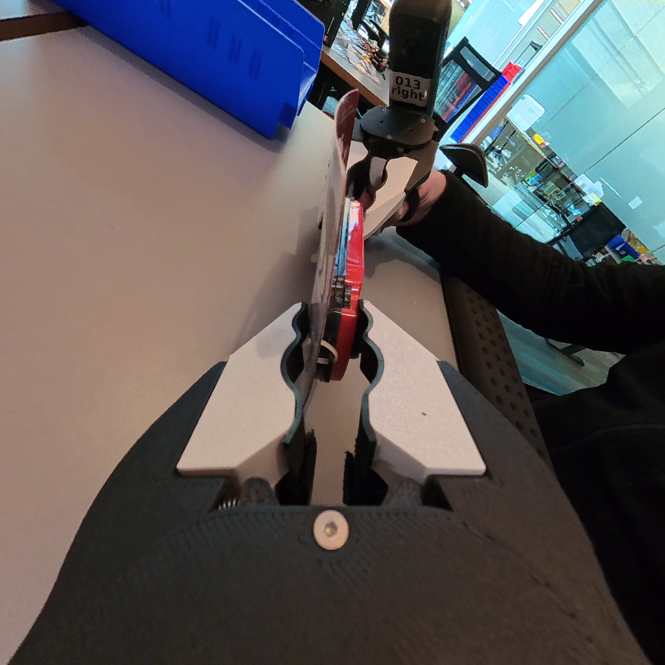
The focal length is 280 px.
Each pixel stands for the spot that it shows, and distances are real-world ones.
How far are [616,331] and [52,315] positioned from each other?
59.1 cm

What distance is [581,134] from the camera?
229.5 centimetres

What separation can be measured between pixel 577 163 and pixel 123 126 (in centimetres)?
311.9

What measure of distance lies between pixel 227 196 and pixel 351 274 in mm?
209

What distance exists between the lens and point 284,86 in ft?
1.073

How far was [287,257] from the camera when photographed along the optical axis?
0.280 metres

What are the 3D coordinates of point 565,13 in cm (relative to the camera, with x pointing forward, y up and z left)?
(336.3, 378.6, -276.8)

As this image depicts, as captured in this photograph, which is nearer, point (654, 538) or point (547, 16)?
point (654, 538)

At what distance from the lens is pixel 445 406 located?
7.7 centimetres

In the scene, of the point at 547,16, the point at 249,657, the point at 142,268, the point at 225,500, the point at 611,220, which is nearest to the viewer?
the point at 249,657

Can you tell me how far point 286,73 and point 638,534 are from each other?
56.4 cm

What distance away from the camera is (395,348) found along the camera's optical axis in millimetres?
99

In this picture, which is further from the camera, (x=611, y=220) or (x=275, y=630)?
(x=611, y=220)

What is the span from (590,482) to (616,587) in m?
0.082

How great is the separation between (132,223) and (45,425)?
14.7cm

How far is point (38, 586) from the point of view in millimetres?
110

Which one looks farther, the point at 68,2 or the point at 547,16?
the point at 547,16

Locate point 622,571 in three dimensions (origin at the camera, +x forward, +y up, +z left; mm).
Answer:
(247, -209, -254)

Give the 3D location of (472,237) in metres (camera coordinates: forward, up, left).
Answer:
(0.385, 0.130, -0.191)

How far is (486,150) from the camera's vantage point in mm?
4018

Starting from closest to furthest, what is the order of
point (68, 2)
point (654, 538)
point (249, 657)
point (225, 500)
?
point (249, 657)
point (225, 500)
point (654, 538)
point (68, 2)

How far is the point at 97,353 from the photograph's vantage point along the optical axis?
0.520 feet

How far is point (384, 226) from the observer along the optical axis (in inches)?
12.18
